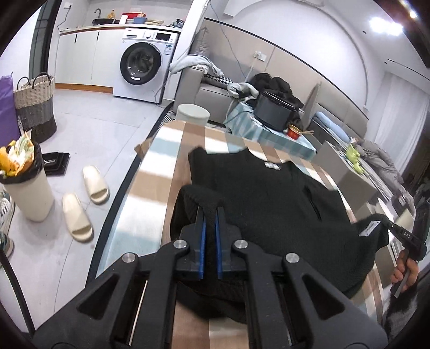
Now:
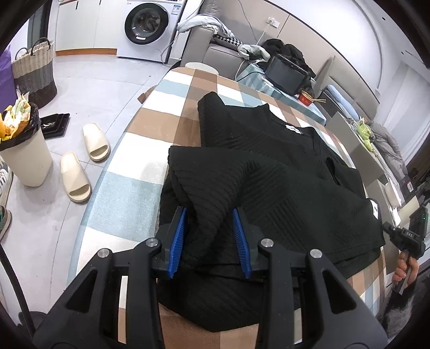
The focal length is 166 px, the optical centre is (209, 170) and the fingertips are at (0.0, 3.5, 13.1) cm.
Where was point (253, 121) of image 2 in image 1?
[235, 165]
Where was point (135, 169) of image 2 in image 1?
[139, 228]
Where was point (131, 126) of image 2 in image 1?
[132, 189]
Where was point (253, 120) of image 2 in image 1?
[235, 164]
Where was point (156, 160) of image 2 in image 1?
[154, 220]
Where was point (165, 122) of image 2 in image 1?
[159, 183]
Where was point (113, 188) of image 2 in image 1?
[123, 242]
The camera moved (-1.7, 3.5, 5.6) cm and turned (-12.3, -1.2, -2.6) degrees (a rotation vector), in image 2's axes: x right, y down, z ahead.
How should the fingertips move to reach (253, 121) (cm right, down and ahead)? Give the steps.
Match in image 1: (235, 165)
Lens distortion: too large to triangulate
Depth by eye ≈ 32.4 cm
Right of the camera ≈ 8.9 cm
Down from the camera ≈ -10.1 cm
Offset = (right, down, depth) − fingertips = (8.9, -10.1, 32.4) − (0.0, 3.5, 13.1) = (8.9, -13.6, 19.3) cm
Would the fingertips close on that exact spot? no
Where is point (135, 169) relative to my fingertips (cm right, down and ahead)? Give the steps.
Match in image 1: (139, 228)
Lens distortion: too large to triangulate
Depth by eye ≈ 19.2 cm
Right of the camera ≈ -9.2 cm
Down from the camera ≈ -0.1 cm
Offset = (right, down, depth) − fingertips = (-9.2, -0.1, 19.2) − (0.0, 3.5, 13.1) = (-9.2, -3.6, 6.1) cm
Would the fingertips close on that exact spot? no
